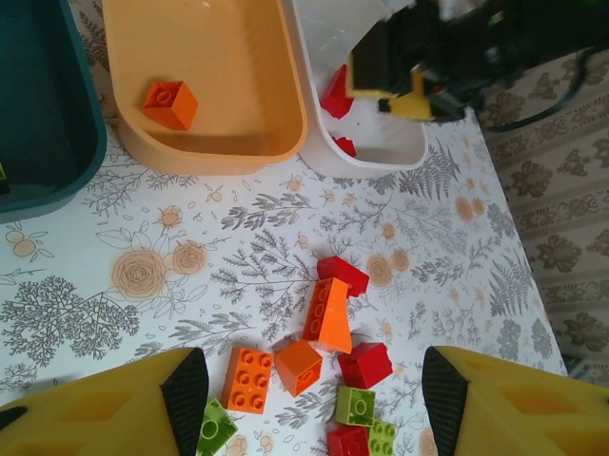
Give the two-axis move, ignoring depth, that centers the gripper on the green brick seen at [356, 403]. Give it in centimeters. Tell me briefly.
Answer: It needs 4.3cm to the right and 22.8cm down.
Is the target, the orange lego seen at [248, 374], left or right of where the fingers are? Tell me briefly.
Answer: Hmm, left.
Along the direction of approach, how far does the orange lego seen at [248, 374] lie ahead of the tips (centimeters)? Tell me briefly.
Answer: 14.7cm or so.
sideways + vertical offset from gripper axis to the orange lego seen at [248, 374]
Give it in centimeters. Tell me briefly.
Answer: Shift 5.0cm to the left and 16.4cm down.
